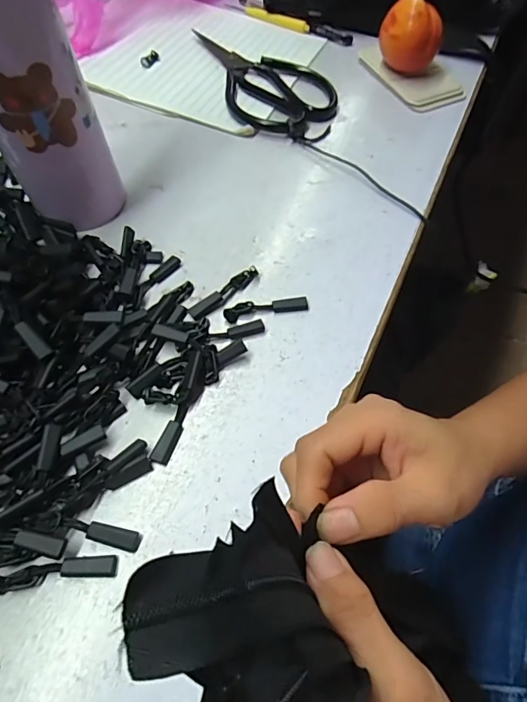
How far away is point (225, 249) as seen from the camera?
32.4cm

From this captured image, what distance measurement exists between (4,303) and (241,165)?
0.211 meters

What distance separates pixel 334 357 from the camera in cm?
28.0

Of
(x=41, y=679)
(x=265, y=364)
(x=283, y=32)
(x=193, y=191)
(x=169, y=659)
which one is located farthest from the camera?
(x=283, y=32)

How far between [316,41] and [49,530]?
0.507m

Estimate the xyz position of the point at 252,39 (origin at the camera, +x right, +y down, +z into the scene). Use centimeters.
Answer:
(-0.9, -33.3, 46.5)

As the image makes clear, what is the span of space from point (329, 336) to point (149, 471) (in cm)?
13.5

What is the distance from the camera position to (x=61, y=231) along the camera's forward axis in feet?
1.039

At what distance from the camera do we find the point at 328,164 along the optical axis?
14.35 inches

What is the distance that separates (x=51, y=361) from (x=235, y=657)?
19.9cm

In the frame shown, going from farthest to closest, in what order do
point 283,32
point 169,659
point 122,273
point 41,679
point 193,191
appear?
point 283,32 > point 193,191 > point 122,273 > point 41,679 > point 169,659

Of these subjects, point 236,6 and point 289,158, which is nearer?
point 289,158

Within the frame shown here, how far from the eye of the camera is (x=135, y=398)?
26.9 cm

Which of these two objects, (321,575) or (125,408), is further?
(125,408)

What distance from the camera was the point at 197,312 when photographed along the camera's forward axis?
29.5 cm

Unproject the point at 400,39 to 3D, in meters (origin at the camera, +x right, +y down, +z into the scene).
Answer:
(0.124, -0.279, 0.380)

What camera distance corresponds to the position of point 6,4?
229 millimetres

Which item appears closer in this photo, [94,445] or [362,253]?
[94,445]

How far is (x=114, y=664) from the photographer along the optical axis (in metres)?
0.208

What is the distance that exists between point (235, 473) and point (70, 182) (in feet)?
0.746

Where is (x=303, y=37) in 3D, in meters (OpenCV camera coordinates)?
(0.045, -0.339, 0.465)

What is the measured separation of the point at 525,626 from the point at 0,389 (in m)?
0.324

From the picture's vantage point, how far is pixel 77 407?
0.849ft
